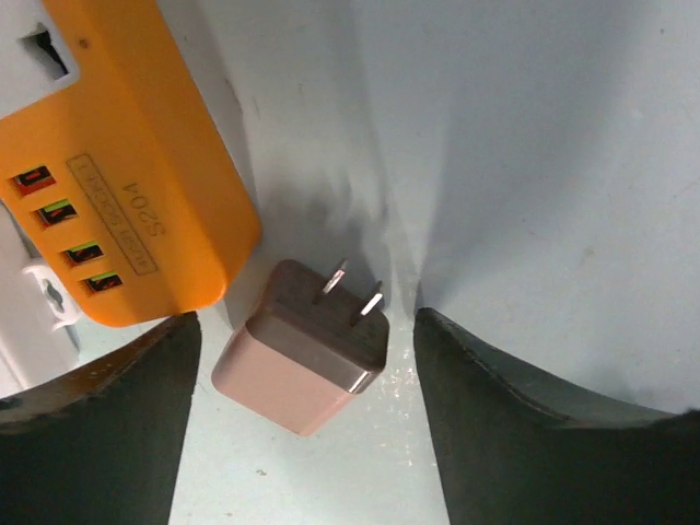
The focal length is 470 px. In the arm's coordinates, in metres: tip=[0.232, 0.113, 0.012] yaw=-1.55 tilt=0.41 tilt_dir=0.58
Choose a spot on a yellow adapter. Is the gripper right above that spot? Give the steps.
Yellow adapter: pixel (54, 77)
Going straight down, the gripper lands at: (305, 319)
Offset right in the picture: about -0.047 m
Offset up in the picture: about 0.076 m
Picture right, in the arm's axes = (cos(yaw), sin(yaw)) = (cos(-1.55), sin(-1.55)) = (0.021, -1.000)
Picture up, in the arm's axes = (-sin(yaw), cos(yaw)) = (1.000, 0.021)
Move = offset right * picture right + offset up * picture up = -0.047 * (0.021, -1.000) + 0.076 * (1.000, 0.021) = (0.075, 0.049) m
New position = tip + move = (0.232, 0.113) + (0.075, 0.049) = (0.307, 0.162) m
Length of the move = sqrt(0.075^2 + 0.049^2) = 0.090 m
Lined up (within 0.02 m)? 0.090 >= 0.02, so no
